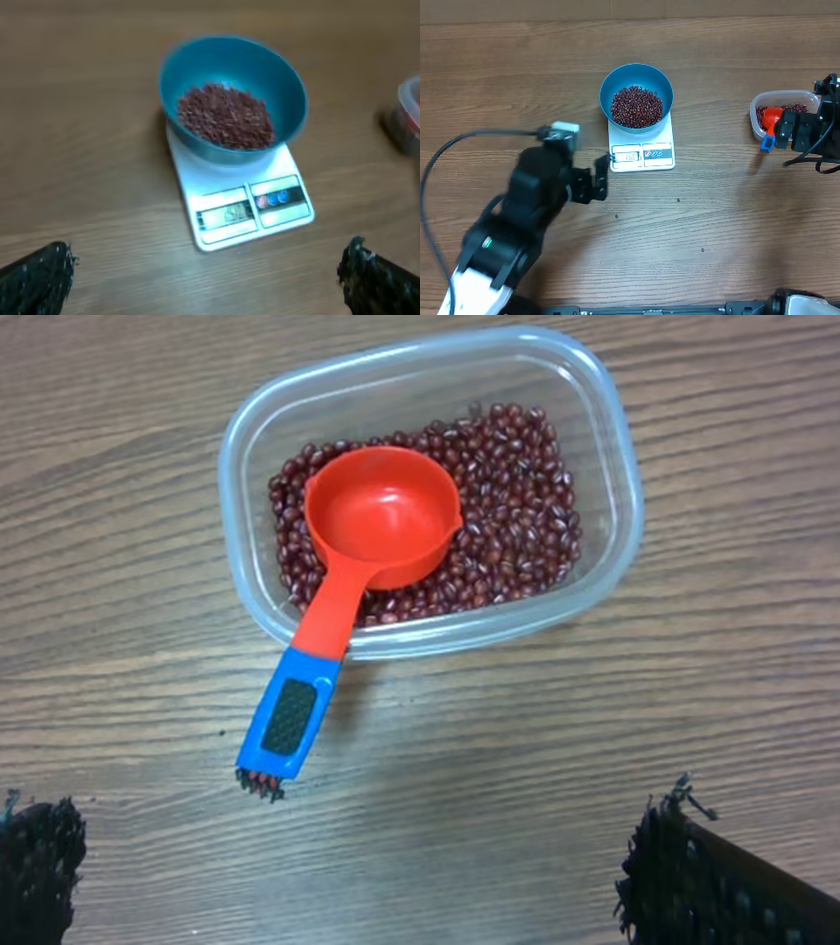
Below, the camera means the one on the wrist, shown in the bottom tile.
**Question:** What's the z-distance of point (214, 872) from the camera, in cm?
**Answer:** Maybe 27.5cm.

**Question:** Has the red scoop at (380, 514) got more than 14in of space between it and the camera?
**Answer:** no

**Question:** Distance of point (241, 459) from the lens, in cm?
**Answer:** 22.0cm, roughly.

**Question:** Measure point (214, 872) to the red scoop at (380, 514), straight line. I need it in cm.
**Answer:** Approximately 19.5cm.

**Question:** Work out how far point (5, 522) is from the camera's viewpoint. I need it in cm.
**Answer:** It's about 28.6cm away.

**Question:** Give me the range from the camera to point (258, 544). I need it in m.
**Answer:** Approximately 0.226m.

